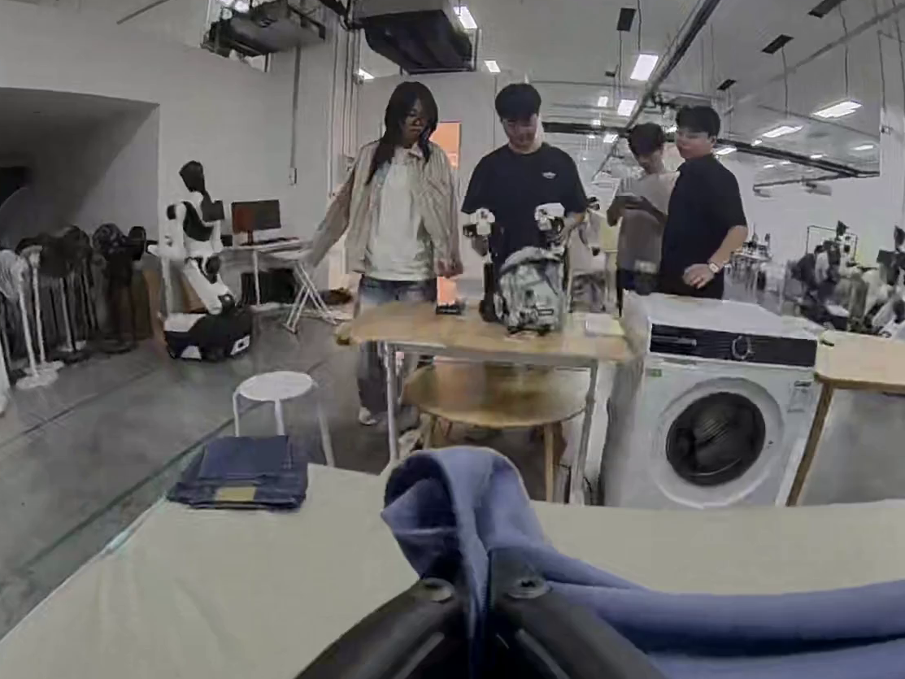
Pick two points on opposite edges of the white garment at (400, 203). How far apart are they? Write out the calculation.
Actual size ≈ 51.3 cm
Opposite edges: (400, 159), (400, 280)
Apparent size = 280 - 159 = 121 px
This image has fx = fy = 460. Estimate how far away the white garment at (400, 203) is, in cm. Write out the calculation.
Distance = focal length · actual size / apparent size = 460 · 51.3 / 121 = 195.0 cm
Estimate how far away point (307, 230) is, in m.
5.690
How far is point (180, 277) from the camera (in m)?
4.229
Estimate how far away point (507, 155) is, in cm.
191.2
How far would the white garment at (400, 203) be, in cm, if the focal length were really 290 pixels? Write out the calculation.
Distance = focal length · actual size / apparent size = 290 · 51.3 / 121 = 123.0 cm
